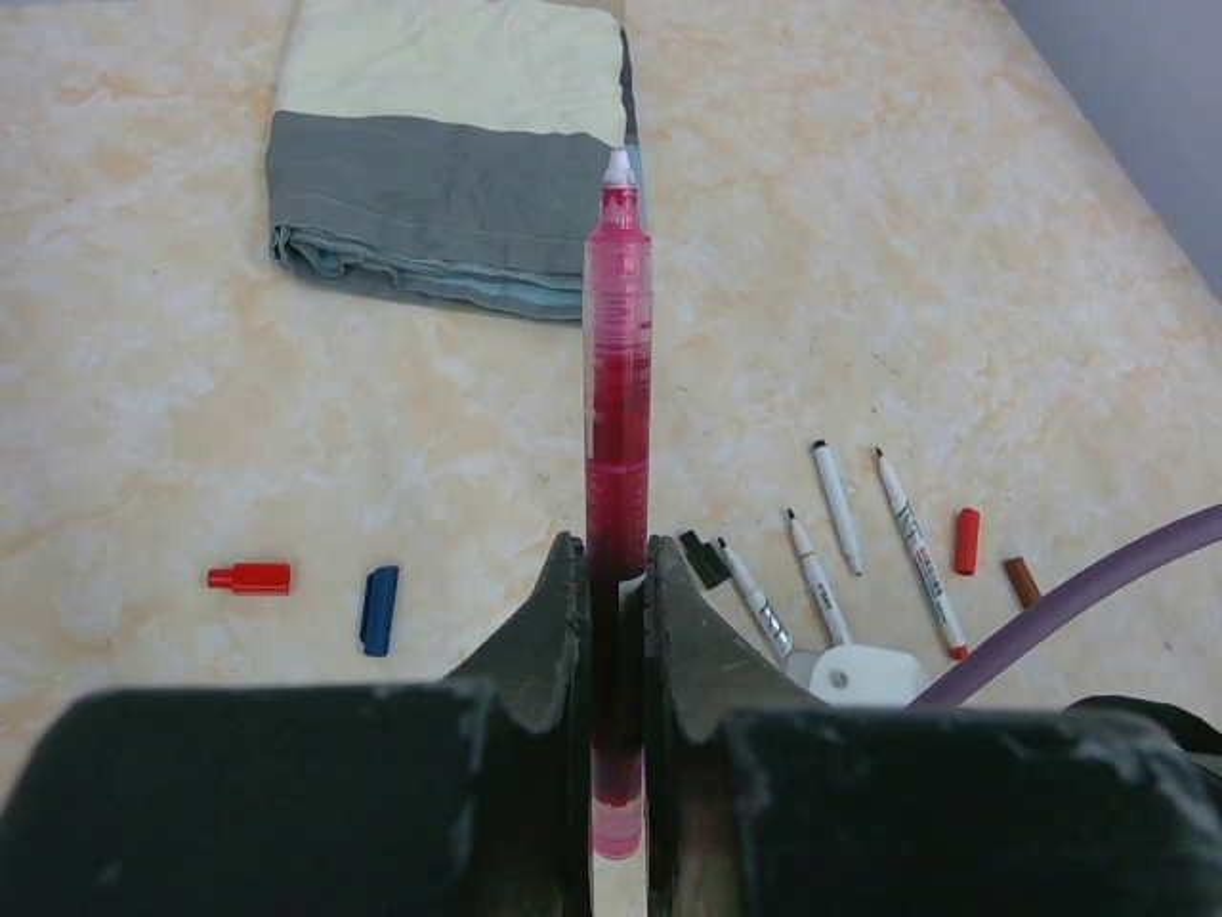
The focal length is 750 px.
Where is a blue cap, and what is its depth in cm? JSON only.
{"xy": [384, 581], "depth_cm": 35.3}
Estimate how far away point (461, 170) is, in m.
0.423
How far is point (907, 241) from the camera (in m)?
0.555
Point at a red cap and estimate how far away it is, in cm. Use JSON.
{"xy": [243, 577], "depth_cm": 33.4}
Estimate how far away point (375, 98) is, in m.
0.433
